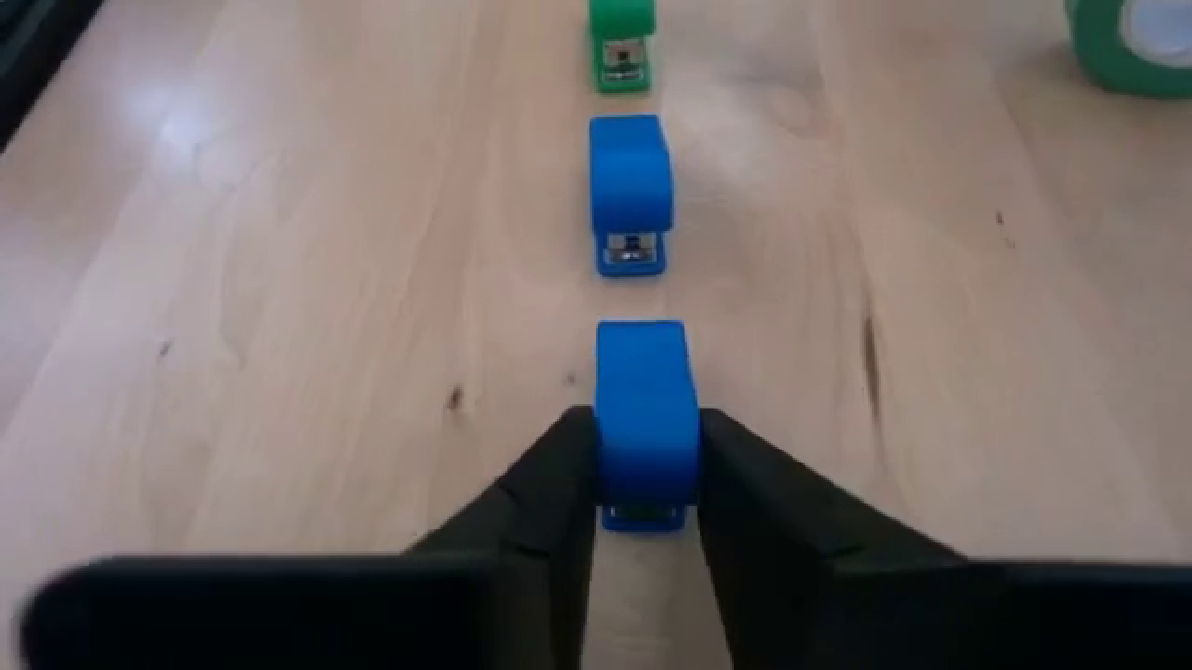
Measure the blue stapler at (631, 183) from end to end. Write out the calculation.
Real size ≈ 3.7 cm
Opposite edges: (630, 116), (634, 274)
Size in pixels = √((634 - 630)² + (274 - 116)²) = 158 px
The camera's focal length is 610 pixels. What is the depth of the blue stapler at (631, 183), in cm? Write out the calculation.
Depth = focal length · real size / size in pixels = 610 · 3.7 / 158 = 14.3 cm
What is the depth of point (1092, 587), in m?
0.034
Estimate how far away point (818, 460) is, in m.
0.117
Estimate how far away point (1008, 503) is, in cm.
11.2
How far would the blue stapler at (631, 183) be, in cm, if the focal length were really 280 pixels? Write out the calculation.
Depth = focal length · real size / size in pixels = 280 · 3.7 / 158 = 6.6 cm
